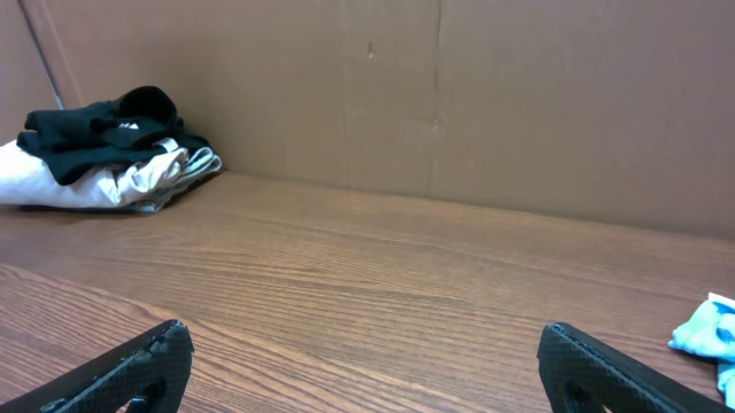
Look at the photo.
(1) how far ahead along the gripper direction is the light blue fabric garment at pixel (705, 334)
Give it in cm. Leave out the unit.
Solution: 17.4
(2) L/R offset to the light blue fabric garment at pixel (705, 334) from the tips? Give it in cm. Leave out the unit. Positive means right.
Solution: +29.4
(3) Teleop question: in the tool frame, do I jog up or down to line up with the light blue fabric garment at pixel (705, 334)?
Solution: down
